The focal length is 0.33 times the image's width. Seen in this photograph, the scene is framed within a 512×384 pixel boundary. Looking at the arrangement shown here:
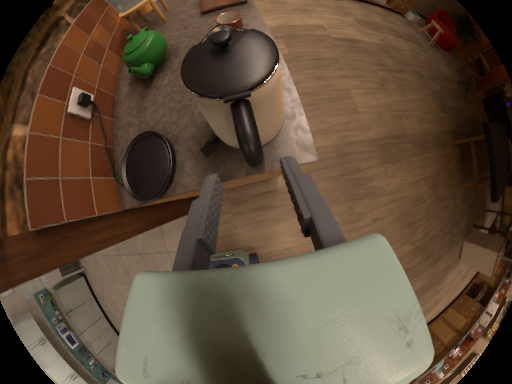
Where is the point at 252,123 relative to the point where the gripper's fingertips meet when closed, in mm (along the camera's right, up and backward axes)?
(1, 49, -26)

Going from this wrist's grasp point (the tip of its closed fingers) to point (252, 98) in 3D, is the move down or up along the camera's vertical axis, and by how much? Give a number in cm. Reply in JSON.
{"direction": "up", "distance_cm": 8.3}

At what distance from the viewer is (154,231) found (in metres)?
1.332

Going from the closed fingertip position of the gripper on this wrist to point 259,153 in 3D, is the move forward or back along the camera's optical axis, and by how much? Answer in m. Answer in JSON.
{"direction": "forward", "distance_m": 0.040}

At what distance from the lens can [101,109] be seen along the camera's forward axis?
0.313 m

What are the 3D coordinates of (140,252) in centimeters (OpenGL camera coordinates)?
(-119.1, -62.4, -136.6)

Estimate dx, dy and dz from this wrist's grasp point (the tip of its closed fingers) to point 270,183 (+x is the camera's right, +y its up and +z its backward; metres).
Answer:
(0.111, 0.042, -1.092)

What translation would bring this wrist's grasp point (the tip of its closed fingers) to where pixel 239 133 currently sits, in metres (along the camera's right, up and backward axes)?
(-0.012, 0.039, -0.027)

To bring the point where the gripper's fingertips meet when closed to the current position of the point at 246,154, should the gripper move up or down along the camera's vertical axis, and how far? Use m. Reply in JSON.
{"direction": "up", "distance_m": 0.019}

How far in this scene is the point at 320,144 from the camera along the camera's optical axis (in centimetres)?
117.8

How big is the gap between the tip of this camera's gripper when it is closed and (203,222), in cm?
6.6

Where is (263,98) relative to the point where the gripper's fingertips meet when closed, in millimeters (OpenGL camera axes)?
(14, 89, -41)

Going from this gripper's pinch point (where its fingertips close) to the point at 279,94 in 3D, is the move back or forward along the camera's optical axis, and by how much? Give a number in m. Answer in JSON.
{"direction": "forward", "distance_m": 0.069}

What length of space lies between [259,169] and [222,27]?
0.216 meters

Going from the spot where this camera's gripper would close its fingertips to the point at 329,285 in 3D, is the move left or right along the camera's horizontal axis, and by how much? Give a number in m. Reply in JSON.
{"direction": "right", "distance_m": 0.022}

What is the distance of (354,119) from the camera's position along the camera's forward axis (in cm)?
113.9

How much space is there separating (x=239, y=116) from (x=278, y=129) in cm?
16.8

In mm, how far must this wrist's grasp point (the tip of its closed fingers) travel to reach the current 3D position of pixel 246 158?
46

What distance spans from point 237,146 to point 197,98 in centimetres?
15.8

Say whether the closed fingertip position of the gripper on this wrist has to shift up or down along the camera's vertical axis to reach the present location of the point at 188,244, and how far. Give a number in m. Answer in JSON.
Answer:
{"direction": "down", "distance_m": 0.044}
